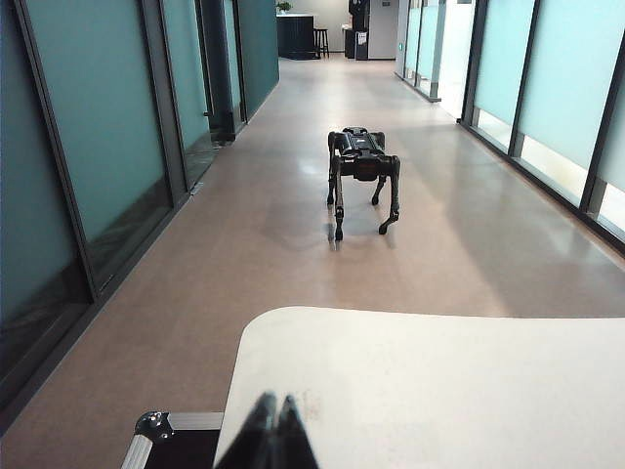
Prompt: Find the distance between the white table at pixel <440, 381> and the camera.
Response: 34.2 centimetres or so.

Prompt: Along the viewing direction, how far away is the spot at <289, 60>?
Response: The depth is 798.2 centimetres.

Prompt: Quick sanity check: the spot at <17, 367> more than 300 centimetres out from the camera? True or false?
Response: False

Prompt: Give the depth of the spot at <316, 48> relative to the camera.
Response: It's 764.3 centimetres away.

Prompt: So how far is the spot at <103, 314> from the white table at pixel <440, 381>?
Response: roughly 175.3 centimetres

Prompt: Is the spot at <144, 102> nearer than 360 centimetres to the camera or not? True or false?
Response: True

